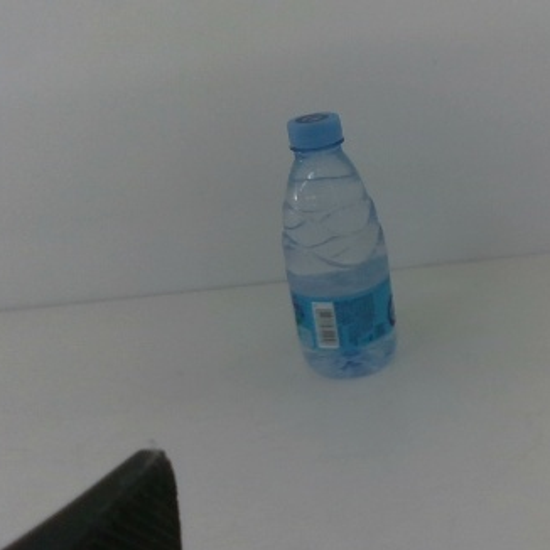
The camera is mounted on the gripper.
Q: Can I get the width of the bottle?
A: 0.062 m
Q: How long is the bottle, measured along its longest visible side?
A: 0.165 m
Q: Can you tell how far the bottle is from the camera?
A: 0.451 m
